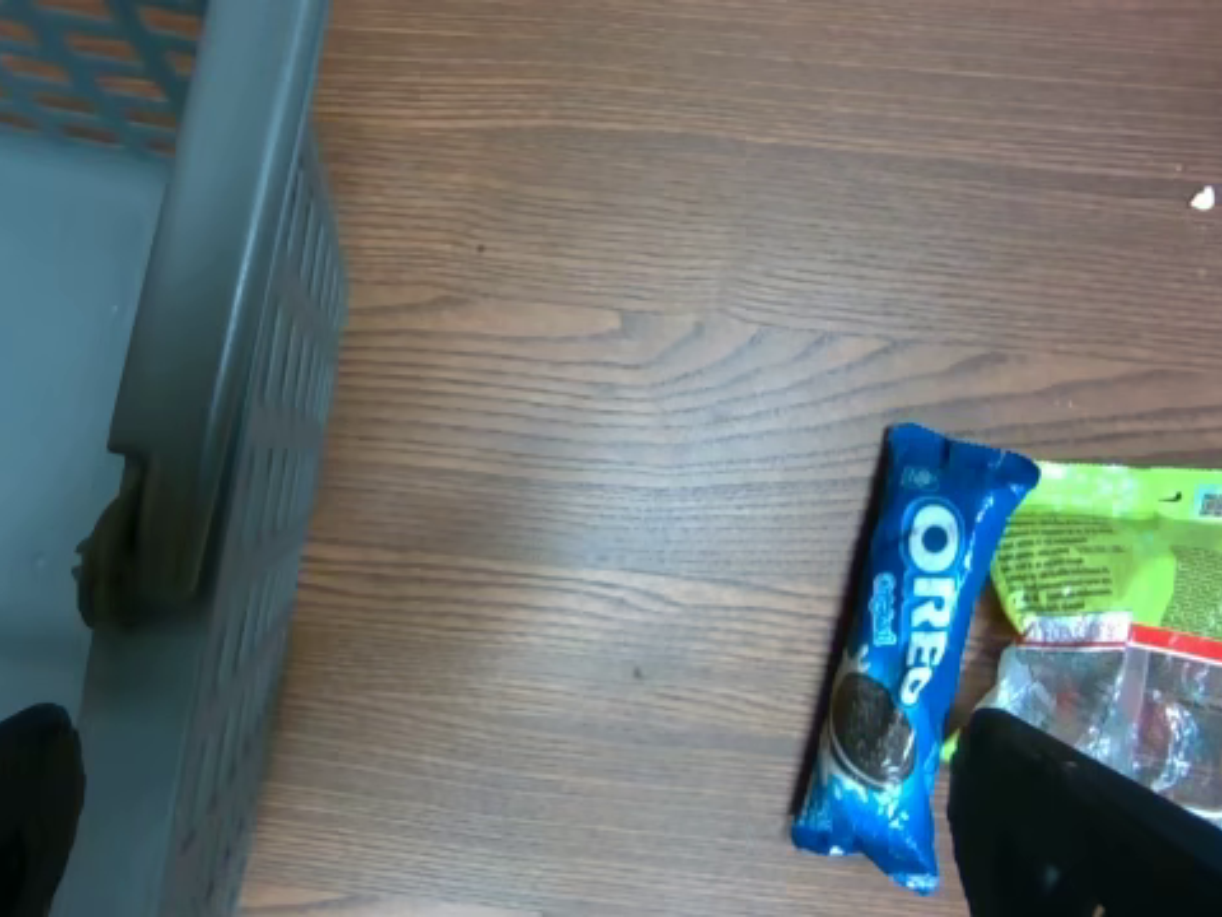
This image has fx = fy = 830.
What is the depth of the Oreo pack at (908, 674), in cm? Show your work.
Real span ≈ 18.7 cm
Opposite edges: (864, 851), (966, 444)
Apparent span = √((966 − 864)² + (851 − 444)²) = 420 px
Distance from the camera = focal length × real span ÷ apparent span = 830 × 18.7 ÷ 420 = 37.0 cm
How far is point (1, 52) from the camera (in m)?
0.295
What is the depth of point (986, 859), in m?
0.082
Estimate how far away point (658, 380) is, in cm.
39.3
